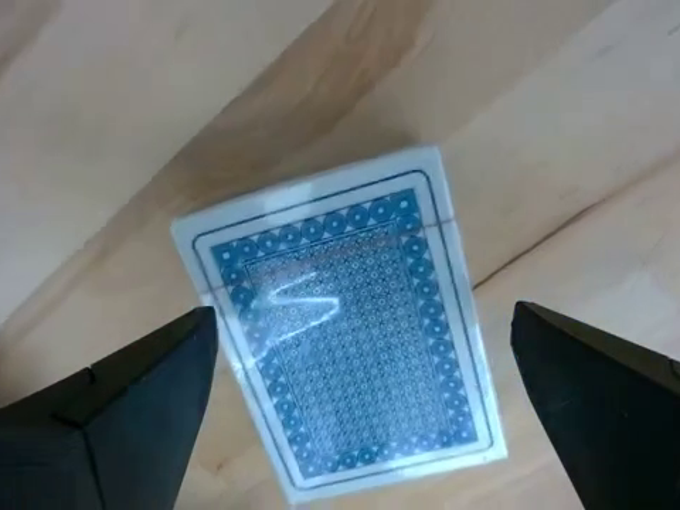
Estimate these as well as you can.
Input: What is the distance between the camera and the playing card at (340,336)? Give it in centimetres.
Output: That's 12.3 centimetres.
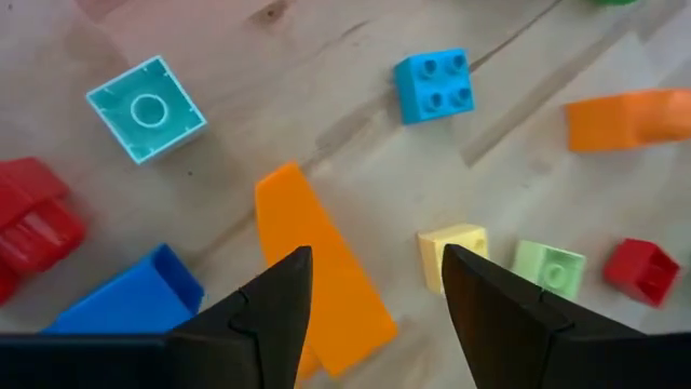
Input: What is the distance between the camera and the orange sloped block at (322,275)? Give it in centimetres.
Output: That's 15.3 centimetres.
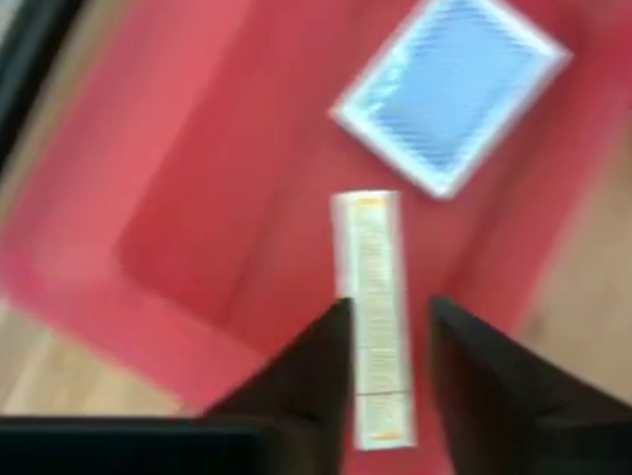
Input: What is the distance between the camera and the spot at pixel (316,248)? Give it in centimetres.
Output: That's 23.9 centimetres.
